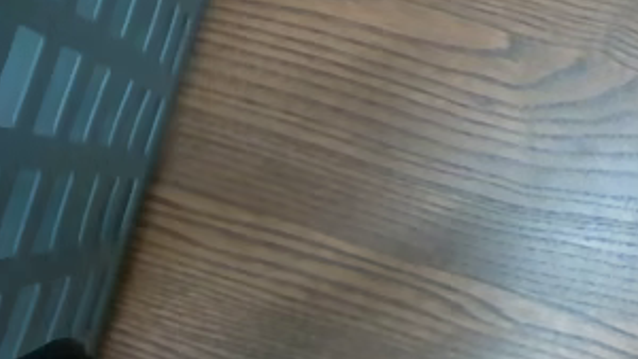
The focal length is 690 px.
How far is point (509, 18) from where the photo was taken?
337 millimetres

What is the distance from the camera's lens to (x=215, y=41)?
14.16 inches

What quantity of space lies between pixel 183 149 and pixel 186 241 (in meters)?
0.045

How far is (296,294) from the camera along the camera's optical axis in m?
0.345

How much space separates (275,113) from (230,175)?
3.7 centimetres

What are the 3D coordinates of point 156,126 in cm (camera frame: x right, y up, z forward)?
(-7.2, 2.5, 33.6)

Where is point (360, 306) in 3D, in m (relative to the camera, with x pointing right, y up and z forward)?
(0.021, -0.061, 0.340)

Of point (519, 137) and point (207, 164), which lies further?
point (207, 164)

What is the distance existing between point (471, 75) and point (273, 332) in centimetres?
15.8

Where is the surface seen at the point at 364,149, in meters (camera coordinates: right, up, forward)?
(0.024, 0.015, 0.344)

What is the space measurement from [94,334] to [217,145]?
101mm

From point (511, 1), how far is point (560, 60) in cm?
4.0

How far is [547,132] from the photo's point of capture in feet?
1.083

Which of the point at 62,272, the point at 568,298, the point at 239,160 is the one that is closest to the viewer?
the point at 62,272

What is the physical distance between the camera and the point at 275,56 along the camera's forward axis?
35.4cm

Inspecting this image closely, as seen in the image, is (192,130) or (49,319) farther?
(192,130)

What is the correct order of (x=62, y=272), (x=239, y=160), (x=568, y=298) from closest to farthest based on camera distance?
(x=62, y=272), (x=568, y=298), (x=239, y=160)

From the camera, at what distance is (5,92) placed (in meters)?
0.209

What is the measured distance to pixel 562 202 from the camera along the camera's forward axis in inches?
12.87

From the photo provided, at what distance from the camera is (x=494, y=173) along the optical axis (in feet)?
1.093

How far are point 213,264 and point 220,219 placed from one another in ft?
0.071

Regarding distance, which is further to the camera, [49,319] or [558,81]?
[558,81]

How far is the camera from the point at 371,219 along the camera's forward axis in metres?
0.342
